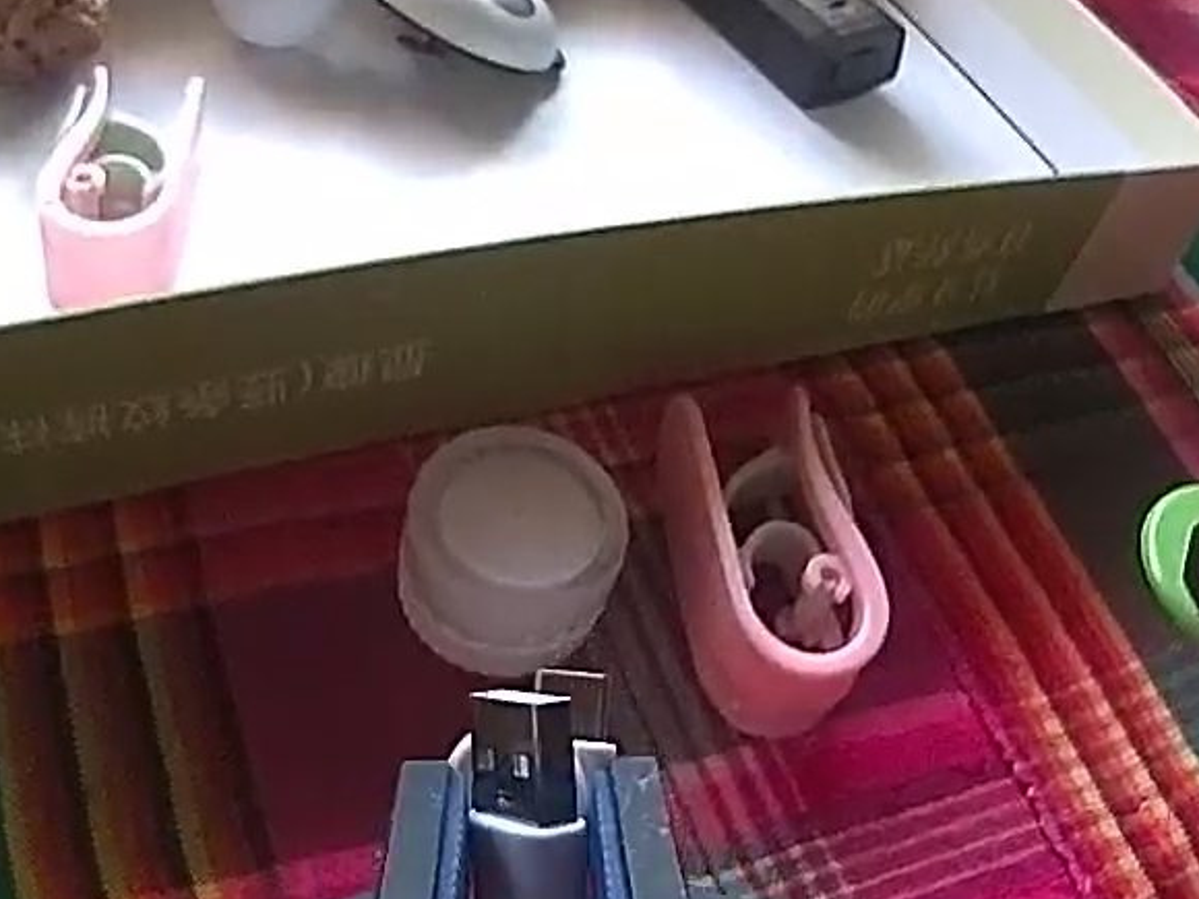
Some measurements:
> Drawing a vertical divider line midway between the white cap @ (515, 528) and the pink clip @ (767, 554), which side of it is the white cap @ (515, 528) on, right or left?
Left
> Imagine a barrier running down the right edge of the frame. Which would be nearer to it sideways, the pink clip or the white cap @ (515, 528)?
The pink clip
